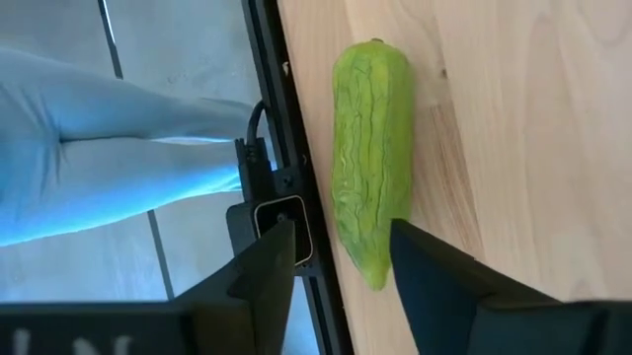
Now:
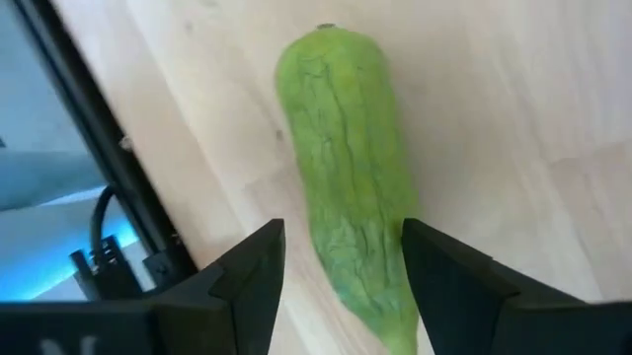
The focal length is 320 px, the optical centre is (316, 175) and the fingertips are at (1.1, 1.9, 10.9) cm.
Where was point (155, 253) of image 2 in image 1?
[285, 167]
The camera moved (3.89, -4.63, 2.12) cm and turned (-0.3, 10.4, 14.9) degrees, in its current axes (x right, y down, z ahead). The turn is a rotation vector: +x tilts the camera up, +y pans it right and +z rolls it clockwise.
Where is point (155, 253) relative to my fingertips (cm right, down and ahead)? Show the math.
In image 1: (285, 167)
Lens distortion: small
Corrected for the turn = (285, 167) rotated by (0.3, -10.4, -14.9) degrees = (224, 181)
Shift in y = 181 - 253 = -72 px
Pixels from centre = 181 - 175 = 6 px
Depth = (focal length * move down - pixels from centre * move ahead) / shift = (320 * (-4.63) - 6 * 2.12) / (-72) = (-1481.6 - 12.72) / (-72) = -1494.32 / (-72) = 20.8 cm
Right of the camera: about -10.6 cm
Down from the camera: about 5.2 cm
From the fingertips = (right, down, depth) - fingertips = (-10.6, 5.2, 20.8) - (1.1, 1.9, 10.9) = (-11.7, 3.3, 9.9) cm
Between the fingers? no
